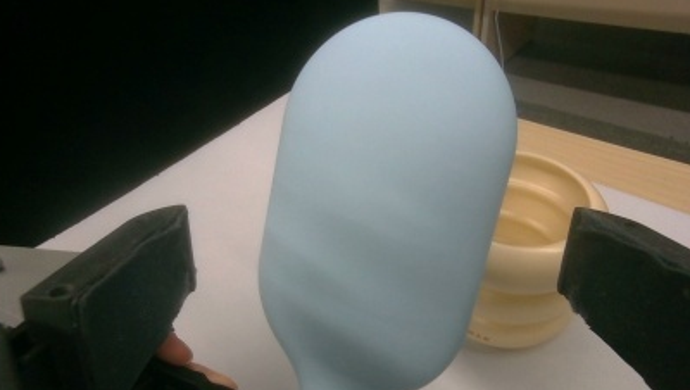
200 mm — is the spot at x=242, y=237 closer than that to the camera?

no

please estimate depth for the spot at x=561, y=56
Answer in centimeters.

189.5

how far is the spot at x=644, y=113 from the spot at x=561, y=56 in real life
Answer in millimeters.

557

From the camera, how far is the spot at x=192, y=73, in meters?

1.189

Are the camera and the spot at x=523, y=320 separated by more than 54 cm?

no

